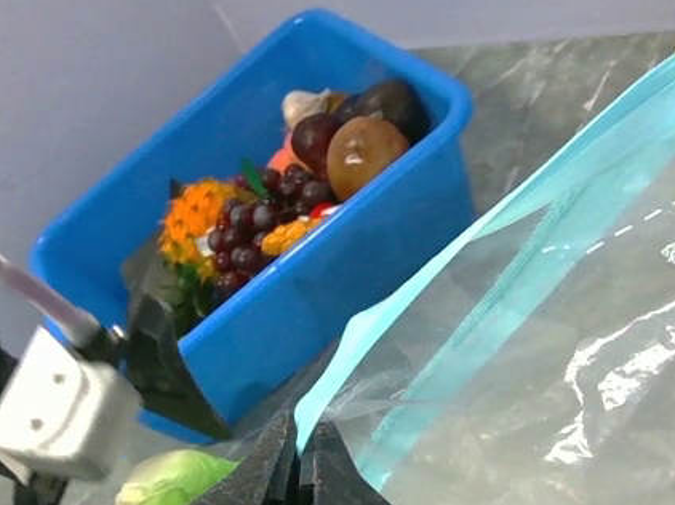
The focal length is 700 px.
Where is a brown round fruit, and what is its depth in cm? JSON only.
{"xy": [367, 146], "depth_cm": 54.6}
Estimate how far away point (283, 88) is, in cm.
72.4
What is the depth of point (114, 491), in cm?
65.3
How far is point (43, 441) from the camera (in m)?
0.26
